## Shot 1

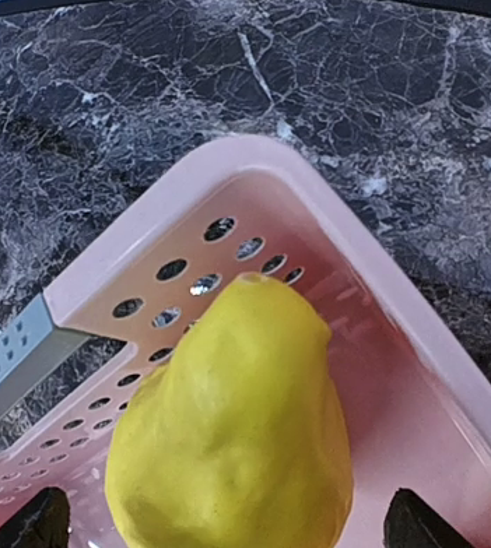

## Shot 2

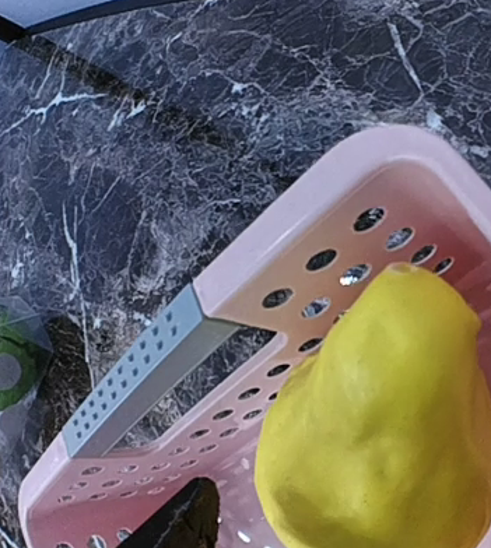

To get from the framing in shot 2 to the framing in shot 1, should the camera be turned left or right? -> right
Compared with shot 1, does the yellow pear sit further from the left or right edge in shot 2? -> left
